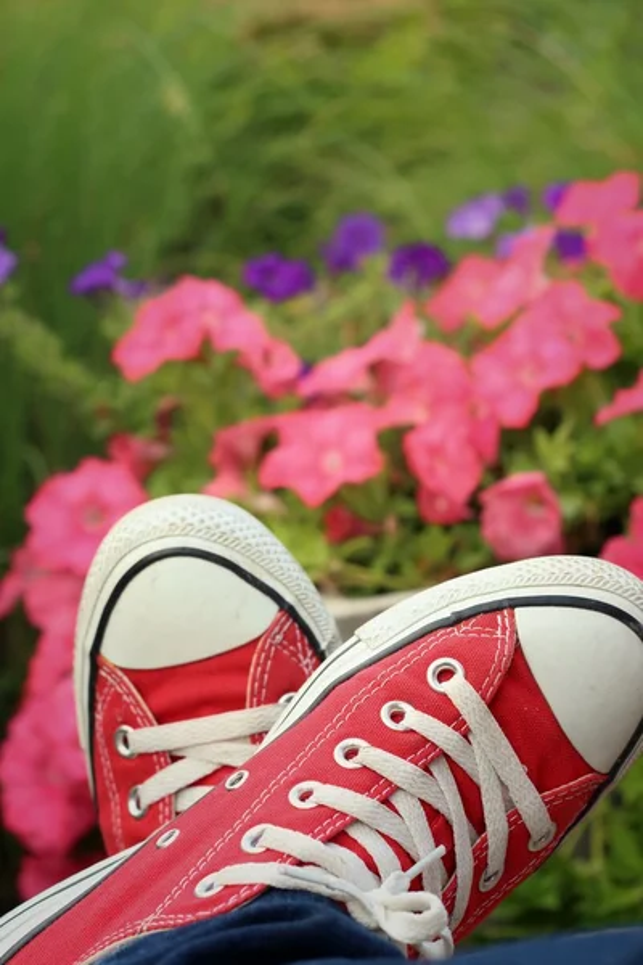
<question>Along whichever side is longest, how long is the white rubber toe cap at (184, 615)? Use m.</question>
<answer>0.069</answer>
<question>Give your best guess for how wide the white rubber toe cap at (184, 615) is. Use m.</question>
<answer>0.043</answer>
<question>How wide is the red sneaker at (185, 657) where the fingers would close on it? Use m.</question>
<answer>0.094</answer>
<question>How far from the camera would you say the white rubber sole at (203, 537) is? Use m.</question>
<answer>0.770</answer>
<question>how wide the white rubber sole at (203, 537) is? Use m.</question>
<answer>0.086</answer>
